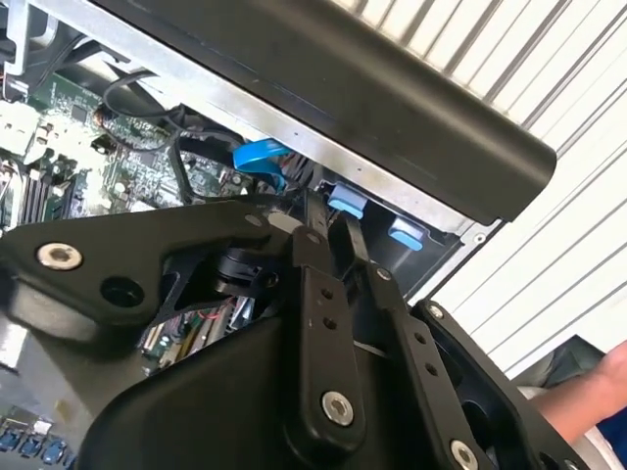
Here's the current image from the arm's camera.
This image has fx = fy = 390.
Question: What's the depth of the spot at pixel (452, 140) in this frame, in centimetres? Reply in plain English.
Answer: In camera coordinates, the spot at pixel (452, 140) has a depth of 14.8 centimetres.

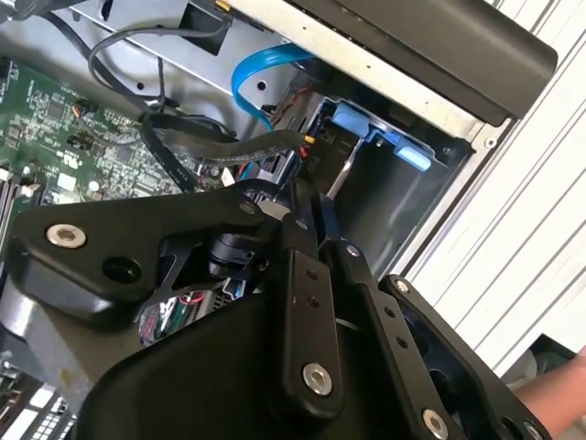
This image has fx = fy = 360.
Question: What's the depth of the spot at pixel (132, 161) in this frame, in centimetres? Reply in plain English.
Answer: In camera coordinates, the spot at pixel (132, 161) has a depth of 30.3 centimetres.

